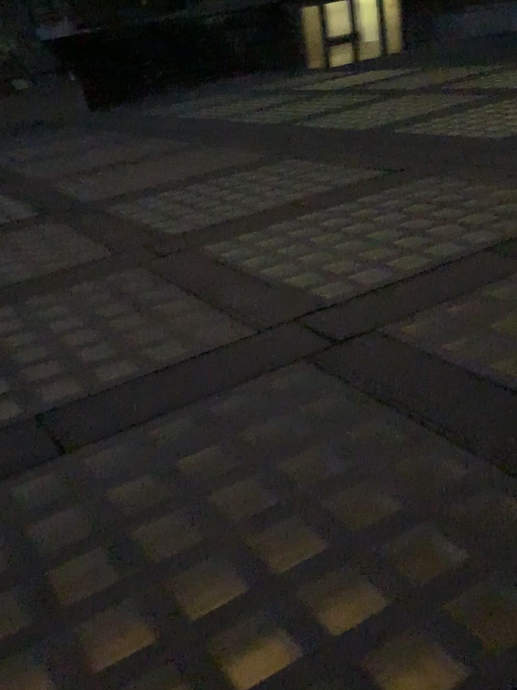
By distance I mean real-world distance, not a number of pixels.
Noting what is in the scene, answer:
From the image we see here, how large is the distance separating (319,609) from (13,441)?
1535 mm

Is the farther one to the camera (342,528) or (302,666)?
(342,528)

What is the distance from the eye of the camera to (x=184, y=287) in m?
4.25

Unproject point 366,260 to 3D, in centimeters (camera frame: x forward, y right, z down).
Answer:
(426, 64, -51)

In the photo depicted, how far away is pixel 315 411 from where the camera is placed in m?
2.79

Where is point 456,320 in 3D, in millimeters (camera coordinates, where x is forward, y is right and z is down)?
(3319, 915, -114)

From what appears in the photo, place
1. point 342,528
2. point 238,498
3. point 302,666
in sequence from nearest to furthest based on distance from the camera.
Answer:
1. point 302,666
2. point 342,528
3. point 238,498

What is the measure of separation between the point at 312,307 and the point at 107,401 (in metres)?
1.20

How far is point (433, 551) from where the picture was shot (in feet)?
6.65

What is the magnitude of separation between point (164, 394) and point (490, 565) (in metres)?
1.57

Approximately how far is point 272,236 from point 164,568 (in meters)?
3.15

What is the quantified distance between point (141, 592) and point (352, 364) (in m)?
1.43

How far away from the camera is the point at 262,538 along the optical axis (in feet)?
7.06

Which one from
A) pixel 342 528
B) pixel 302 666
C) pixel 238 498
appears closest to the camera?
pixel 302 666

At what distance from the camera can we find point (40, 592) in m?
2.07

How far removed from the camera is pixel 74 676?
1.79 m

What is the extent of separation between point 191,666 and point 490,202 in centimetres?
396

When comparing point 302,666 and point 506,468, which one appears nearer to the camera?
point 302,666

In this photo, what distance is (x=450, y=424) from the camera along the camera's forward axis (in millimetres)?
2554

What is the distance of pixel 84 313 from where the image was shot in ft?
13.3

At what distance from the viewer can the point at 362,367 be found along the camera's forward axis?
3057 millimetres

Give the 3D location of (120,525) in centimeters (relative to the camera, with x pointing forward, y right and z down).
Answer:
(229, -44, 57)
